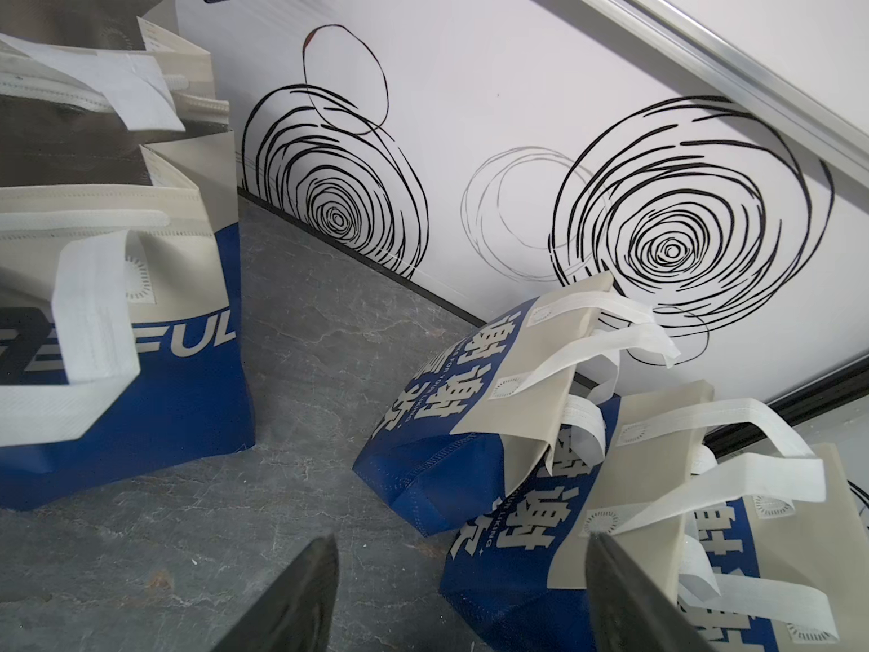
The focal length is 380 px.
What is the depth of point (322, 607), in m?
0.084
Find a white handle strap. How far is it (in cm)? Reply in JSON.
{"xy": [644, 336], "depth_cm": 29.7}
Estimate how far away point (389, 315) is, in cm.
57.4
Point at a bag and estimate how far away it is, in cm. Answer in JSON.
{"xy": [468, 428], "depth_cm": 26.6}
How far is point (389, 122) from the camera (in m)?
0.506
